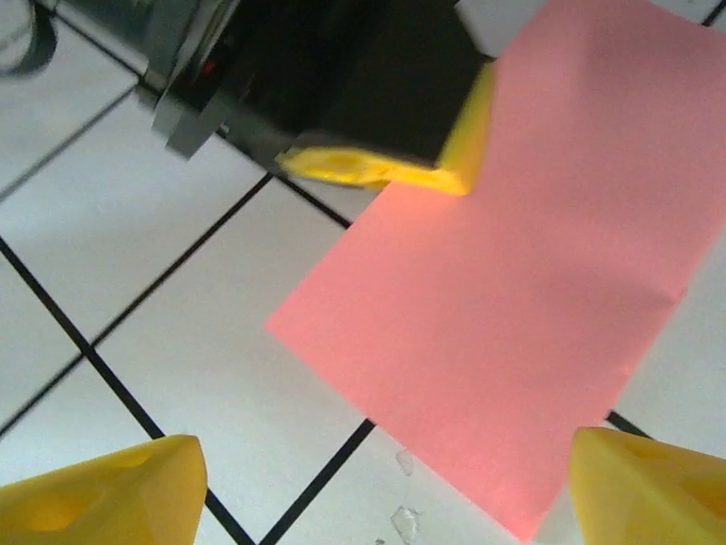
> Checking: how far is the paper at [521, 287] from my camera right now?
The depth is 16 centimetres.
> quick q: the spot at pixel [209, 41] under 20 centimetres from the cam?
Yep
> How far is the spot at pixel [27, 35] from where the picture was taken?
That's 28 centimetres.
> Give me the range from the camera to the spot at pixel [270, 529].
The depth is 15 centimetres.
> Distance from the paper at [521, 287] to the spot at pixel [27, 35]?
The distance is about 31 centimetres.
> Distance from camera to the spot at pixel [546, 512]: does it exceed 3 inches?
Yep
